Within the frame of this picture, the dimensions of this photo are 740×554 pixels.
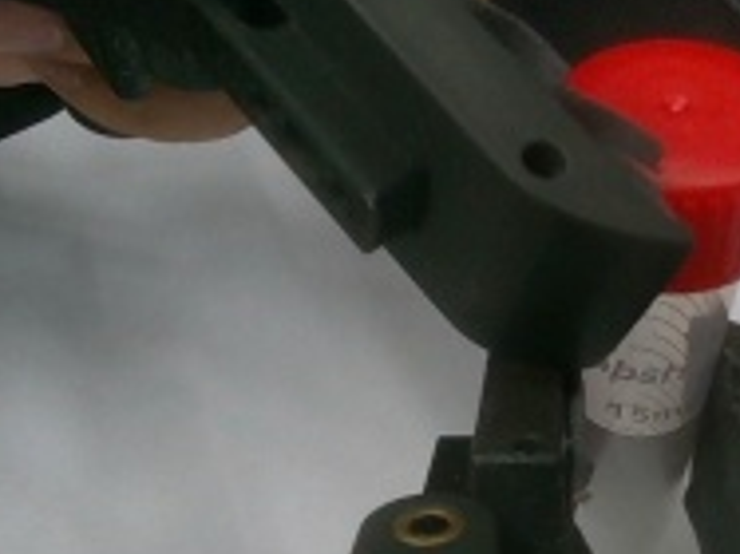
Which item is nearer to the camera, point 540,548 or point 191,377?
point 540,548

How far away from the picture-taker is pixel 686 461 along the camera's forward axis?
0.09 m

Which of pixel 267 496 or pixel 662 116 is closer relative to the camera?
pixel 662 116

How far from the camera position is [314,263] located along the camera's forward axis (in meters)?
0.29

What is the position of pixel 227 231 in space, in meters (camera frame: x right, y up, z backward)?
(-0.046, 0.015, -0.310)

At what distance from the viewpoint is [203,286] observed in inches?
11.54

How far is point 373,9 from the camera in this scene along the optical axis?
0.10 meters

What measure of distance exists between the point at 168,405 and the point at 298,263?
6.3cm

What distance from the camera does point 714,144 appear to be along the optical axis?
0.07 metres

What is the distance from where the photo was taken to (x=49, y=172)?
0.35m

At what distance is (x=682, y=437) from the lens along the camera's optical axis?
3.47 inches

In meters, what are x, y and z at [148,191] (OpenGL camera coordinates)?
(-0.076, 0.029, -0.331)

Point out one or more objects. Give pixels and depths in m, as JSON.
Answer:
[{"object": "red-capped tube", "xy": [730, 168], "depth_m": 0.064}]

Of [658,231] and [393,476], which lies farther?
[393,476]

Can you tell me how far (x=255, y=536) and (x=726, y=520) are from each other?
16.4 centimetres

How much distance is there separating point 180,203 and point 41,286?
0.05 m

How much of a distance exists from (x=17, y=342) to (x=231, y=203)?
0.265 ft

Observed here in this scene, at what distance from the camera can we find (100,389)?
0.884 ft
